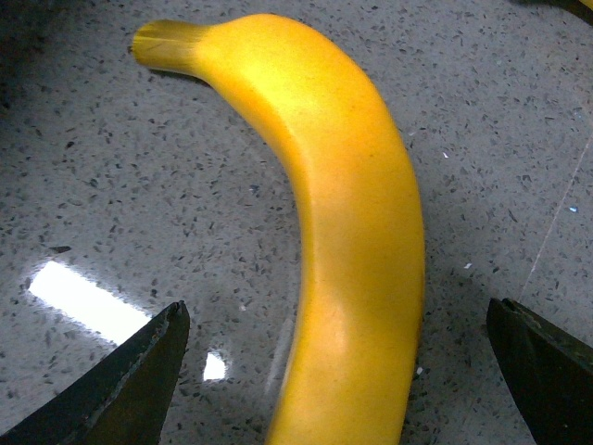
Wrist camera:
- From where this photo was taken, how far away is point (140,309)? Answer in metres.
= 0.122
- Give me the range from the camera to point (44,14). Answer in metres.
= 0.137
- point (377,314) or point (470,396) nearer to camera
= point (377,314)
- Which has the lower depth value, point (194,391) or point (475,79)?
= point (194,391)
- Point (329,133) — depth? Answer in metres.
= 0.105
- need distance point (194,391) to point (140,309)
Answer in metres.
= 0.032
- Point (377,314) and point (470,396): distance? Answer in metres.
= 0.067
